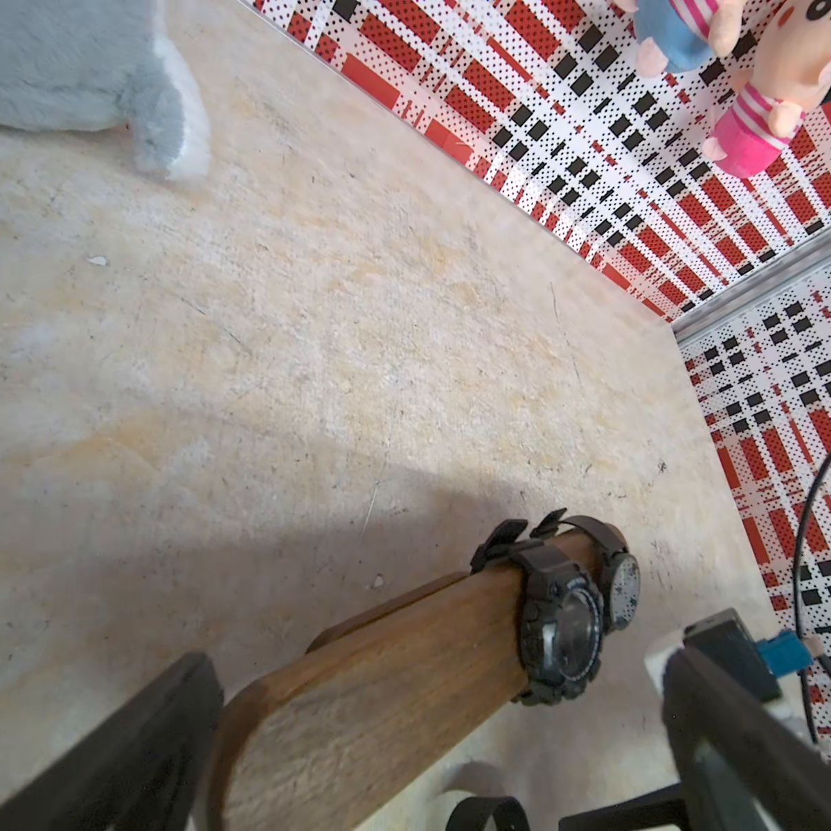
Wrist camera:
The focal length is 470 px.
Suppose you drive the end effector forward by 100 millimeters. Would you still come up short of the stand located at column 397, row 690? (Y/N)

N

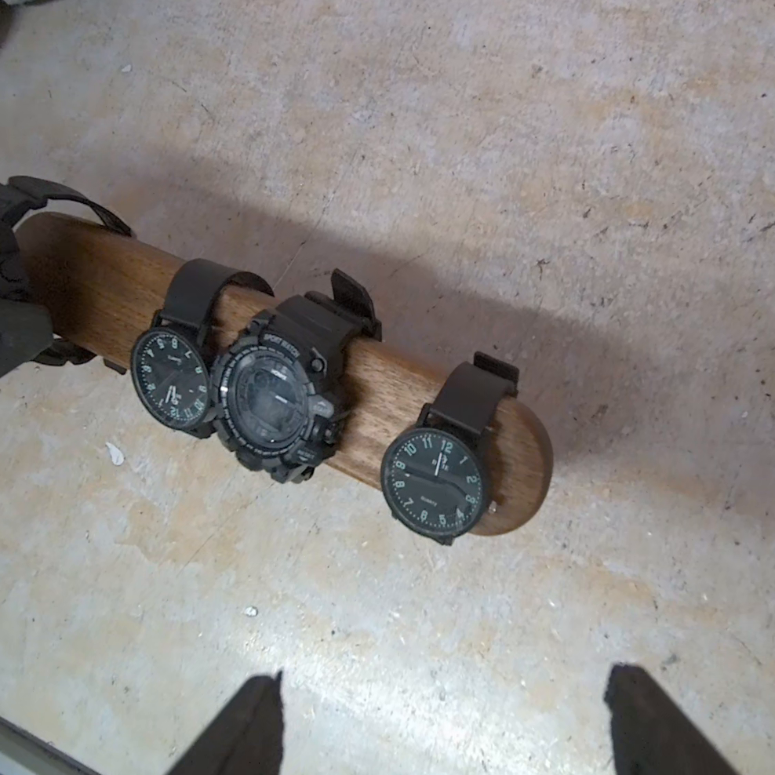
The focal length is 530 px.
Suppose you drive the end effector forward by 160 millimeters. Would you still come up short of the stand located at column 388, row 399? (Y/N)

N

